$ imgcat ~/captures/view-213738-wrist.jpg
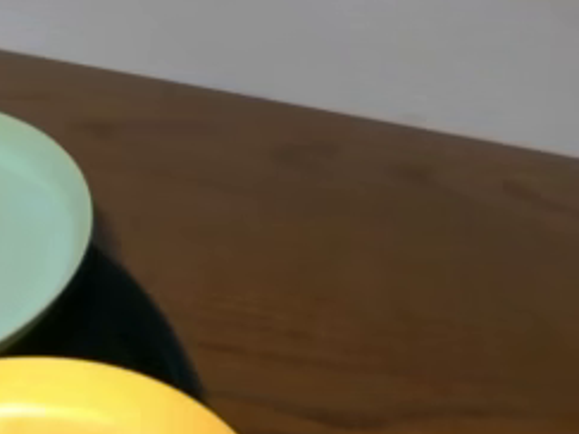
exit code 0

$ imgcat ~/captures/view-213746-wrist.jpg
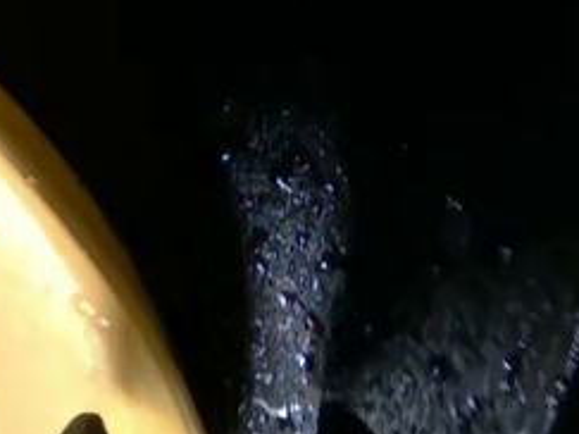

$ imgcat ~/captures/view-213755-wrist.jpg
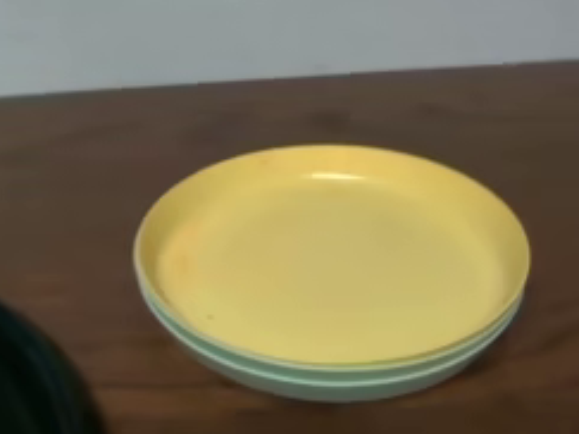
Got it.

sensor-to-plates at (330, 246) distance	411 millimeters.
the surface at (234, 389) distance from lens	337 millimeters.
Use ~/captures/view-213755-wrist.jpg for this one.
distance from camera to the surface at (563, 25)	626 millimeters.
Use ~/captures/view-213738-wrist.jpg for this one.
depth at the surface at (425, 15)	580 millimeters.
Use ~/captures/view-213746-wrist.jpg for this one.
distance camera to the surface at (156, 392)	97 millimeters.
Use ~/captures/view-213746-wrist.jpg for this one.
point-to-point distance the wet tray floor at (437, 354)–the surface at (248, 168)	36 millimeters.
